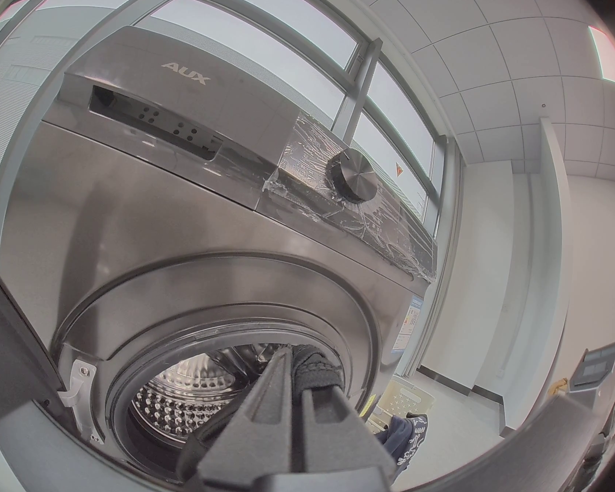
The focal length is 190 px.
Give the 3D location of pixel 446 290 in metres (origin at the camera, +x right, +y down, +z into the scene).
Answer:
(1.594, 0.491, 1.892)

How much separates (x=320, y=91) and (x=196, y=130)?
1.376 metres

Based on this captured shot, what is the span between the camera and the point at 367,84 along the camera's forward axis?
110.9cm

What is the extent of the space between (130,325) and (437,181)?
2650 millimetres

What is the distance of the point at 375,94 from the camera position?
4.361 ft

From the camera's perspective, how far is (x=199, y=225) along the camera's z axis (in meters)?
0.128

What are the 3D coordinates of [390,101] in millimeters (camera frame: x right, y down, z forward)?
(792, -1335, 1449)

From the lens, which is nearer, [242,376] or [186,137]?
[186,137]

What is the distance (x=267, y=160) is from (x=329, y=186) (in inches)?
2.57

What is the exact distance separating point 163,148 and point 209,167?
0.124ft

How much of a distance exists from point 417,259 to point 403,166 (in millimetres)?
1736

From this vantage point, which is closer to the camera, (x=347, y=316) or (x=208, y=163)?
(x=208, y=163)

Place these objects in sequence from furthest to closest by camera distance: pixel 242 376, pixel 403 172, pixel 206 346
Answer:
1. pixel 403 172
2. pixel 242 376
3. pixel 206 346

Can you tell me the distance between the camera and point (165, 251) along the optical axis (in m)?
0.117

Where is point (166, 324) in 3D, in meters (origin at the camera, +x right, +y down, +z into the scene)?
(-0.116, 0.065, 0.125)

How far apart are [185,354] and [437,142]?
2999 millimetres

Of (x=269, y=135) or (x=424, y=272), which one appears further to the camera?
(x=424, y=272)

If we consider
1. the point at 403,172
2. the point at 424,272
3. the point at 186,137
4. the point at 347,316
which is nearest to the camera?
the point at 186,137

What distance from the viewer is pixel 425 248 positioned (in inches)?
12.47

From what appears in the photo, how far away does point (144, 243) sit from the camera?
0.108 meters

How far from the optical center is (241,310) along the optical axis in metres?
0.162

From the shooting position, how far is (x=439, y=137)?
6.649 ft

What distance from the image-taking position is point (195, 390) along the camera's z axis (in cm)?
38.6
